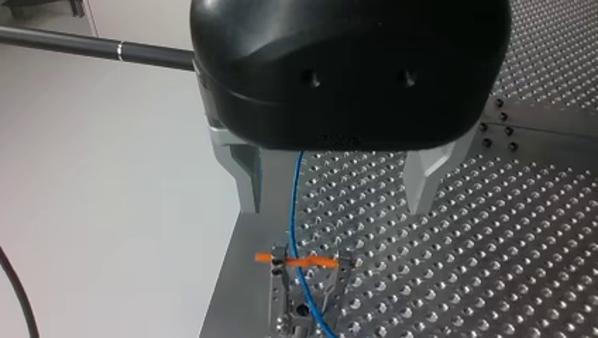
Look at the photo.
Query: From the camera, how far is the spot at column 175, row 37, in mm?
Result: The spot at column 175, row 37 sits about 1801 millimetres away.
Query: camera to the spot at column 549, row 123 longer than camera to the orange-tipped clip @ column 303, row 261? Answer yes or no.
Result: yes
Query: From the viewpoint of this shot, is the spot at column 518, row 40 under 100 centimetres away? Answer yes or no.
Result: yes
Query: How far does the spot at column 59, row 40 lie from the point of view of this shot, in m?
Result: It's roughly 0.651 metres from the lens.
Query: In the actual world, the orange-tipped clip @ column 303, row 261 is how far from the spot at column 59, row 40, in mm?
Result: Looks like 654 millimetres.
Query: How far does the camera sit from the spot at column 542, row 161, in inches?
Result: The camera is 19.1 inches from the spot at column 542, row 161.
